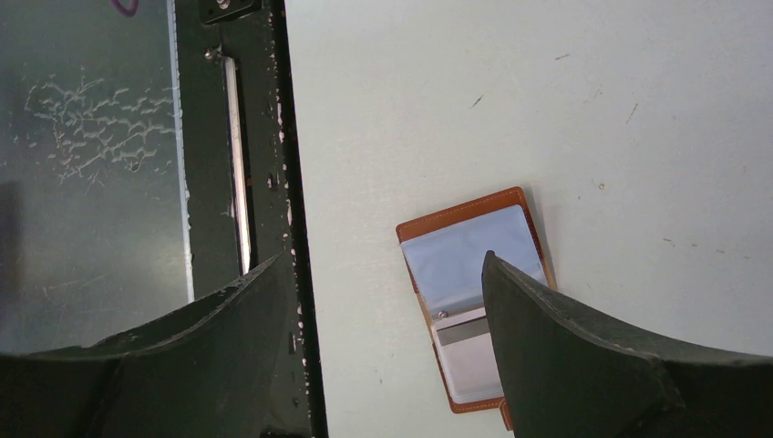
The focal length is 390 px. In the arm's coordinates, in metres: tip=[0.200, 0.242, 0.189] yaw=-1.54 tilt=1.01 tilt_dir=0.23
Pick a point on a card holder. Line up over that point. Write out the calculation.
Card holder: pixel (447, 239)
Spot straight below the gripper: (450, 257)
Error right in the picture ≈ -0.002 m
Error up in the picture ≈ 0.014 m
Picture right, in the arm's axes = (cos(yaw), sin(yaw)) = (cos(-1.54), sin(-1.54)) = (0.031, -1.000)
Picture up, in the arm's axes = (-sin(yaw), cos(yaw)) = (1.000, 0.031)
Move = error right × picture right + error up × picture up = -0.002 × (0.031, -1.000) + 0.014 × (1.000, 0.031) = (0.014, 0.002) m
Goal = tip + move = (0.200, 0.242) + (0.014, 0.002) = (0.214, 0.244) m
Length of the move = √(0.014² + 0.002²) = 0.014 m
Lined up already (within 0.02 m)? 0.014 < 0.02, so yes
